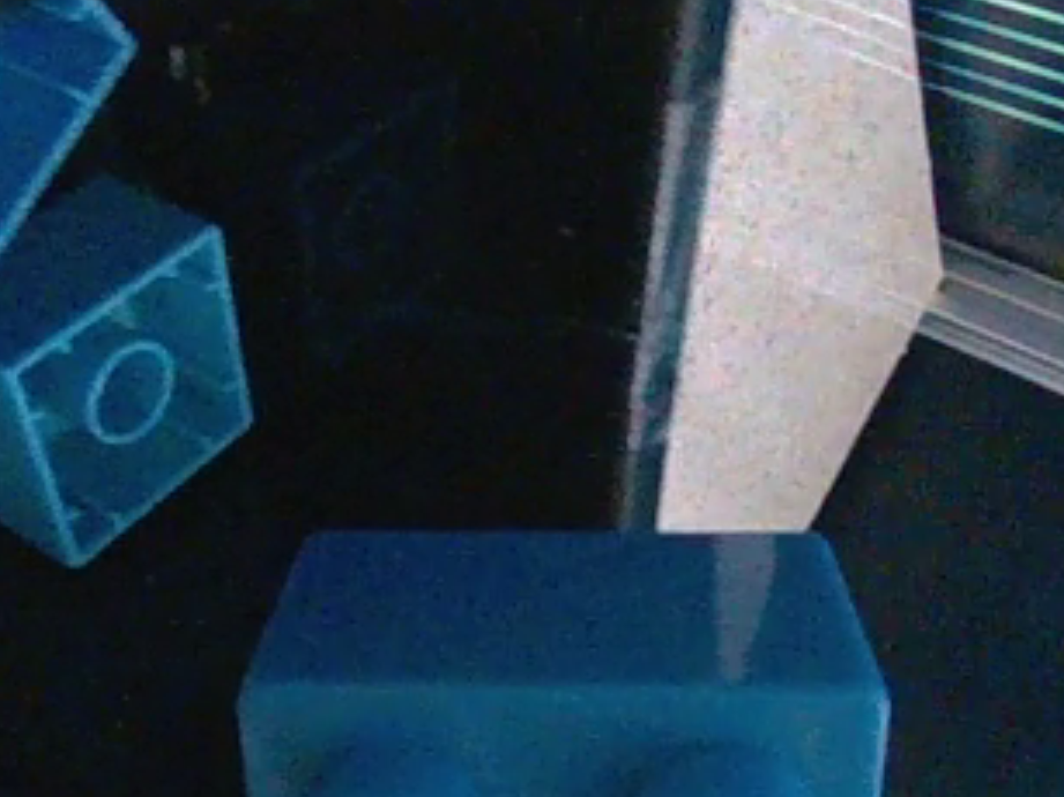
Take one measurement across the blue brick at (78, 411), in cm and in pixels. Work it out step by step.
True size ~ 4.2 cm
Opposite edges: (5, 521), (203, 224)
Size in pixels = sqrt((203 - 5)**2 + (521 - 224)**2) = 357 px
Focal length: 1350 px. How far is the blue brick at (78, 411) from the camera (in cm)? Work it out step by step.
Distance from the camera = focal length * true size / size in pixels = 1350 * 4.2 / 357 = 15.9 cm
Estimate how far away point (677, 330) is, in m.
0.141
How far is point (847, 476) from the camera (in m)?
0.676
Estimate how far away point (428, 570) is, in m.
0.082
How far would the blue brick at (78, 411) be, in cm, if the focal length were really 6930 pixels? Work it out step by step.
Distance from the camera = focal length * true size / size in pixels = 6930 * 4.2 / 357 = 81.5 cm
